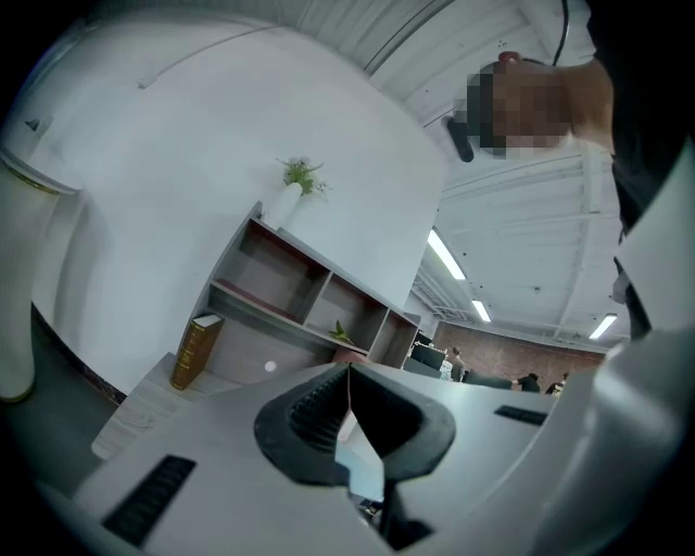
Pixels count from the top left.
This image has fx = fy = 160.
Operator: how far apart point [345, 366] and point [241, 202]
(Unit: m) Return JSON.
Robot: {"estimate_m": 0.662}
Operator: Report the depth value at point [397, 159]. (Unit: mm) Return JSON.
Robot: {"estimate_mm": 889}
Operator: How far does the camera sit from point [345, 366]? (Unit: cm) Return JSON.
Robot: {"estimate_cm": 10.7}
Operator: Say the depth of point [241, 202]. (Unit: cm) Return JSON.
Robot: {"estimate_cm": 51.3}
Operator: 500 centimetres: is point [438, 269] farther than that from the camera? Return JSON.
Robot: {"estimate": false}
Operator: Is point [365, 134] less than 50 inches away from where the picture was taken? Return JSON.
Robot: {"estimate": true}
